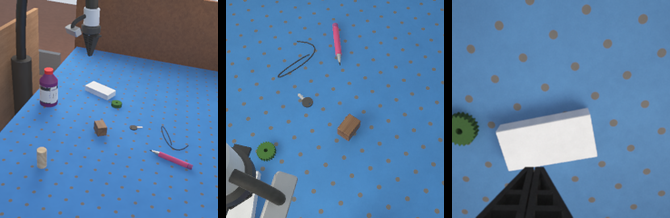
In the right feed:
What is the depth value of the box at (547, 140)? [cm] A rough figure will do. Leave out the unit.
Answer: 26
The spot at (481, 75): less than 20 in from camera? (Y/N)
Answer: Y
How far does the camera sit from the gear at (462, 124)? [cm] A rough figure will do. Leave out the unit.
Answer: 26
